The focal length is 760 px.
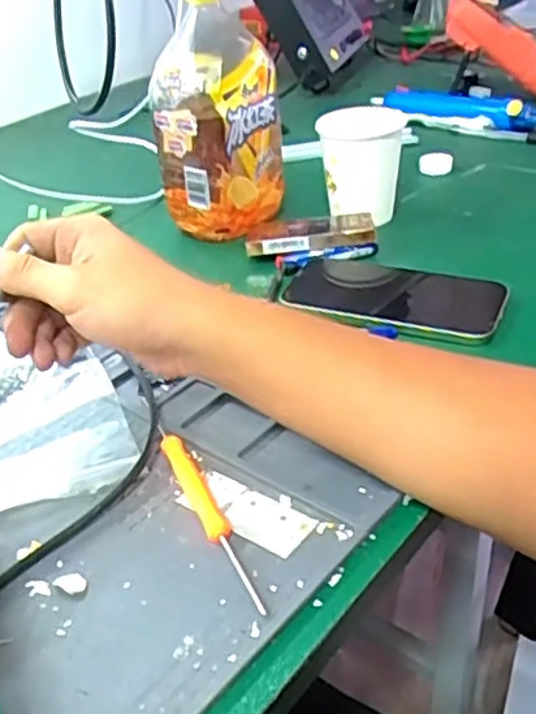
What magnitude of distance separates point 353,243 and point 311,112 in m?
0.496

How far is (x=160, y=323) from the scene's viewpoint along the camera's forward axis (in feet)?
1.210

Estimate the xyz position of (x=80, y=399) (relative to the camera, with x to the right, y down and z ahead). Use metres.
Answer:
(-0.117, 0.027, 0.467)

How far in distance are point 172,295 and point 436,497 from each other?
0.160 metres

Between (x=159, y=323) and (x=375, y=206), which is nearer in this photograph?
(x=159, y=323)

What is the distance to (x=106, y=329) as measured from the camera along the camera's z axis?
37.0 centimetres

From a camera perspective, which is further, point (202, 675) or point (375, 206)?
point (375, 206)

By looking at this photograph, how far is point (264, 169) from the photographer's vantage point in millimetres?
646

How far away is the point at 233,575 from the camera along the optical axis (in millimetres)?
340

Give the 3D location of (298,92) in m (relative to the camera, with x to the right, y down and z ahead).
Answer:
(0.040, -0.351, 1.015)

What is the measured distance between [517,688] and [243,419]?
37.3 cm

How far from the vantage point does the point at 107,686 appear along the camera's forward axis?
302 mm

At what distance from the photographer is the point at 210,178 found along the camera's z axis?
615 millimetres

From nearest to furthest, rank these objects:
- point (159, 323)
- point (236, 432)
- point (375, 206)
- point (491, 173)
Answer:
1. point (159, 323)
2. point (236, 432)
3. point (375, 206)
4. point (491, 173)

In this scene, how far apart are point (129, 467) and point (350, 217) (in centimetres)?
31.7

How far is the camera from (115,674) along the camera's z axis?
1.004ft

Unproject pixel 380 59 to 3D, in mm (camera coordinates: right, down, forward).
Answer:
(171, -454, 1171)

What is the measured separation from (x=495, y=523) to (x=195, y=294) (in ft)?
0.589

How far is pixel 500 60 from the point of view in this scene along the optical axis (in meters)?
0.926

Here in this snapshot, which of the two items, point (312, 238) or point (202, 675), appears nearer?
point (202, 675)

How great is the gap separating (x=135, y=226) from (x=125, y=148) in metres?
0.195

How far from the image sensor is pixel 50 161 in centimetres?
91.3

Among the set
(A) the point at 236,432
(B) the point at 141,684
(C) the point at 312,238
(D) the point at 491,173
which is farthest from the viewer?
(D) the point at 491,173
